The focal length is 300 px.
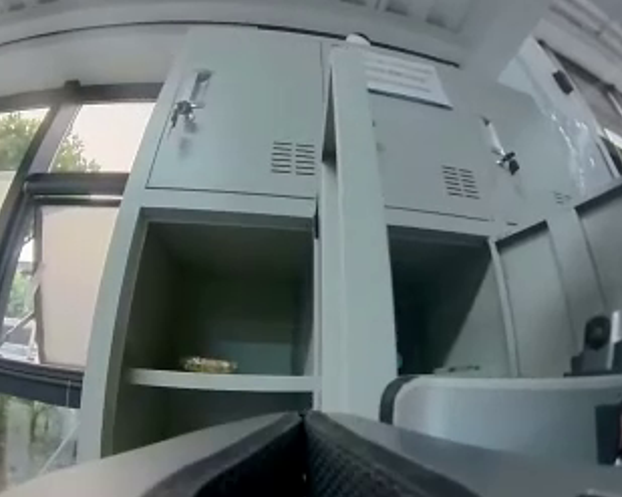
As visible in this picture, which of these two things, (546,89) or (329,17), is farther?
(546,89)

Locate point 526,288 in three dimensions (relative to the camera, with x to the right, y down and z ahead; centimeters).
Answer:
(32.3, 5.6, 40.0)

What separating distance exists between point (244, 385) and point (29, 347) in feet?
4.60

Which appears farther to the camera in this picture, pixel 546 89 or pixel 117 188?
pixel 546 89

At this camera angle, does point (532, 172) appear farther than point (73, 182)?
No

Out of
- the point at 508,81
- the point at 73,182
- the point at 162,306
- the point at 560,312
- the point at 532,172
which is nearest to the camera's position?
the point at 560,312

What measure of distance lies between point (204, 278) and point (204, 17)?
1.36 meters

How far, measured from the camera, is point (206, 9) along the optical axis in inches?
47.92

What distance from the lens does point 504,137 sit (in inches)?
23.02

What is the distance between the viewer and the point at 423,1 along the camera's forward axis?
1354 mm

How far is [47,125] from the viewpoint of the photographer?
1.22 m

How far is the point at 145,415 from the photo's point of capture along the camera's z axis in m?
0.41

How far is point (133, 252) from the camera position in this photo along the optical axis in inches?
14.27

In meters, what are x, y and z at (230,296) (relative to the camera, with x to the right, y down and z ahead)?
(-0.192, 0.114, 0.703)

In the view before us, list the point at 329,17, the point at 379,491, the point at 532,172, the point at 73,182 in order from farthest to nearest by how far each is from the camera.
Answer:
the point at 329,17, the point at 73,182, the point at 532,172, the point at 379,491

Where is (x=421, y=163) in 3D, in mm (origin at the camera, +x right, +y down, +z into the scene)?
(188, -146, 498)

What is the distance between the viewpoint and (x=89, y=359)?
291 mm

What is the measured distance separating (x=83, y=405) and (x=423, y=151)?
623 mm

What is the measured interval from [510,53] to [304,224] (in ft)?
5.71

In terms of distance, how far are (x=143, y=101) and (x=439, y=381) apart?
74.83 inches

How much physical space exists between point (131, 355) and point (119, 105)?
1691mm

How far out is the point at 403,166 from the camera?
488 mm

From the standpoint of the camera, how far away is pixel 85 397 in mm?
273
